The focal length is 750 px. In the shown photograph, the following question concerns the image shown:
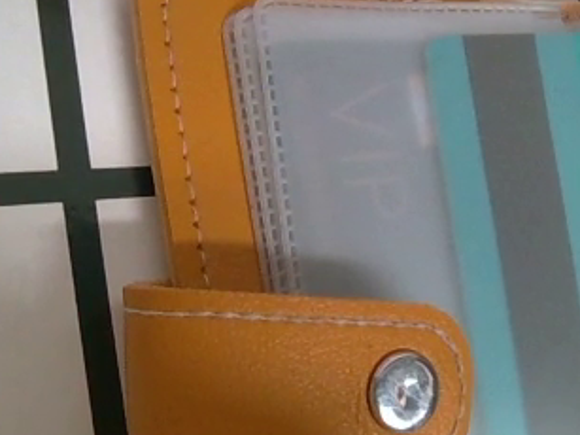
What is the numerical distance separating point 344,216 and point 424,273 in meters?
0.014

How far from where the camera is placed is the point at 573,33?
4.68 inches

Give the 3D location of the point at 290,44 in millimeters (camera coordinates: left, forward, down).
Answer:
(0, 104, -24)

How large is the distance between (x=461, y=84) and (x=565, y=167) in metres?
0.021

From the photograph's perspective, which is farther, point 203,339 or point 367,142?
point 367,142

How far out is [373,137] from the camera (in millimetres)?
105

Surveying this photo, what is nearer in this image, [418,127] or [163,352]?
[163,352]

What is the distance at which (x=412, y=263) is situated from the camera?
103 mm

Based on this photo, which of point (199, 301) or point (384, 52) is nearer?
point (199, 301)

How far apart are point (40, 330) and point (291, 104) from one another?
43 millimetres

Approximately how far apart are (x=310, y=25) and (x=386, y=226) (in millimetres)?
30

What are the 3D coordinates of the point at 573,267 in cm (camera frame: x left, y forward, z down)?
(-4.3, 11.0, 0.8)

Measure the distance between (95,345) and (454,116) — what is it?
60 mm

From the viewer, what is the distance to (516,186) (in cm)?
11.0

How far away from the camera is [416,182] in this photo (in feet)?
0.348

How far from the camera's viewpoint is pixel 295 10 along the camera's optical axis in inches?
4.17

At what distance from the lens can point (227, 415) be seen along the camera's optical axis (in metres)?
0.081

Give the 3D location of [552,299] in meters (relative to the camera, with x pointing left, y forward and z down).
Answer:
(-0.039, 0.109, 0.012)

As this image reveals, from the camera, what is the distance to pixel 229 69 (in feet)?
0.330

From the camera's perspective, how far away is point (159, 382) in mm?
81

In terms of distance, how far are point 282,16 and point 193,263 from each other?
1.45 inches
